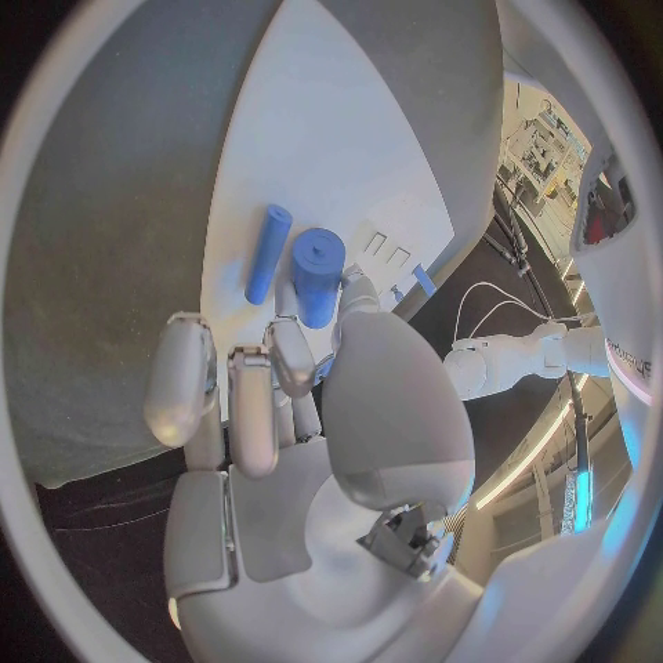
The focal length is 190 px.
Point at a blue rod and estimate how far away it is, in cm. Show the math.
Pixel: (268, 252)
Edge pixels: (250, 303), (282, 208)
Size in the image = sqrt((282 - 250)**2 + (303 - 208)**2) = 100 px
Actual size ~ 5.0 cm
Distance = focal length * actual size / size in the image = 190 * 5.0 / 100 = 9.5 cm
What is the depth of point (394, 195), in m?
0.13
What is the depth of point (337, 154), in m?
0.08
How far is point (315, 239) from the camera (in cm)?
10.9
